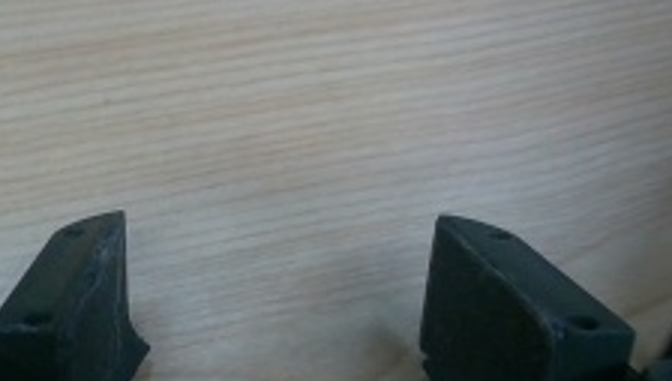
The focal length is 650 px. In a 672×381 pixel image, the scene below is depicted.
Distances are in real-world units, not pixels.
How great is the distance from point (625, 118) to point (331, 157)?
6.3 cm

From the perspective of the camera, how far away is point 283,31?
0.148 metres

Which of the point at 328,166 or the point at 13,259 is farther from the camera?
the point at 328,166

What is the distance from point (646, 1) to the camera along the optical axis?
0.558 ft

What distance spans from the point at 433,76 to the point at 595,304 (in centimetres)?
8.4

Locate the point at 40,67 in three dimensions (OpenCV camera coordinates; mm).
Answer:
(-63, -27, 132)

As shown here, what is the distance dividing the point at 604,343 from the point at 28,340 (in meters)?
0.060

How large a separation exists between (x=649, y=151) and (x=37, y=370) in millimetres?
127

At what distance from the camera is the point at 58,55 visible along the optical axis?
0.135 metres

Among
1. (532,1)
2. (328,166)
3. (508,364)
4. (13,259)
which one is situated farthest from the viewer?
(532,1)

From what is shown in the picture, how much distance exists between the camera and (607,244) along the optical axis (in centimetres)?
13.2

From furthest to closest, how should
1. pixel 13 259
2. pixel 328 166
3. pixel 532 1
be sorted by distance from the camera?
pixel 532 1 > pixel 328 166 > pixel 13 259

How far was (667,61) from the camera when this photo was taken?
16.0 centimetres

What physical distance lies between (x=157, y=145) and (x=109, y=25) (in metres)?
0.035

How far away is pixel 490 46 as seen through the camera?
155 millimetres

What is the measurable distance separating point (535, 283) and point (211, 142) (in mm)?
72

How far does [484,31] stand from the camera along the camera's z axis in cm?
15.7

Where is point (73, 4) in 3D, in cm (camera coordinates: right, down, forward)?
(-5.9, -4.2, 14.3)

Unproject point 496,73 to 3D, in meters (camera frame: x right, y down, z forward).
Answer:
(0.033, -0.025, 0.151)

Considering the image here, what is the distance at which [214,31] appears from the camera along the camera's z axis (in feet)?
0.476

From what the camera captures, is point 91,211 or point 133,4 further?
point 133,4

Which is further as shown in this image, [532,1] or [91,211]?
[532,1]

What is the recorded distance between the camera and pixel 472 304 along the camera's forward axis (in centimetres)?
8.6
